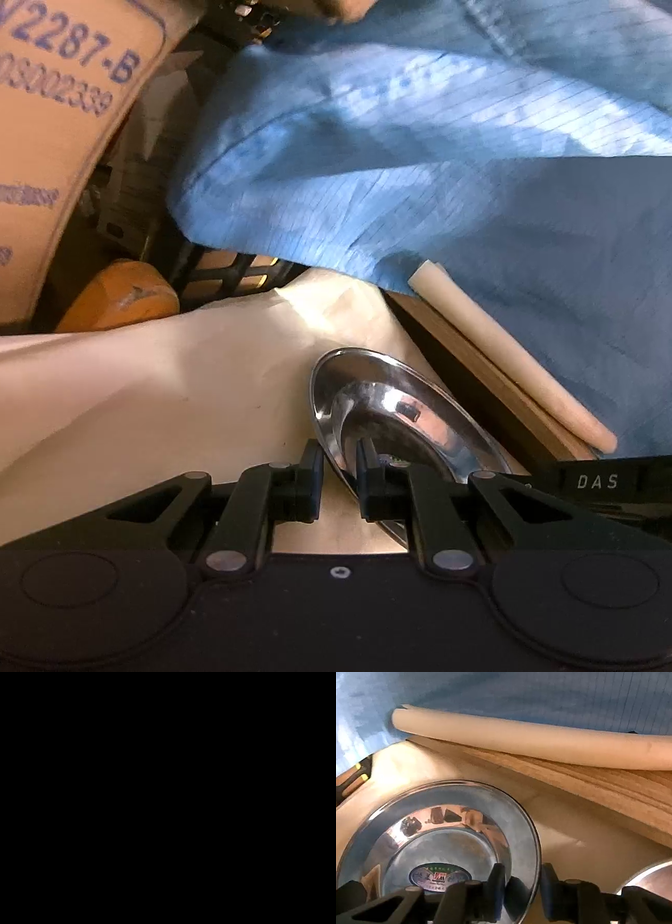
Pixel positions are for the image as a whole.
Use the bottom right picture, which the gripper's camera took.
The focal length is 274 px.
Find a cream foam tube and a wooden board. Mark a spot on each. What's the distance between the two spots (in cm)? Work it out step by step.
Cream foam tube: at (555, 744), depth ≈ 14.5 cm
Wooden board: at (666, 800), depth ≈ 13.1 cm
Gap across the image ≈ 6.6 cm
Depth gap = 14.5 - 13.1 = 1.4 cm
Distance = √(gap across the image² + depth gap²) = √(6.6² + 1.4²) = 6.7 cm
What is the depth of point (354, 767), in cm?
24.3
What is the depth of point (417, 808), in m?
0.186
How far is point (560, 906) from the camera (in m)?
0.098
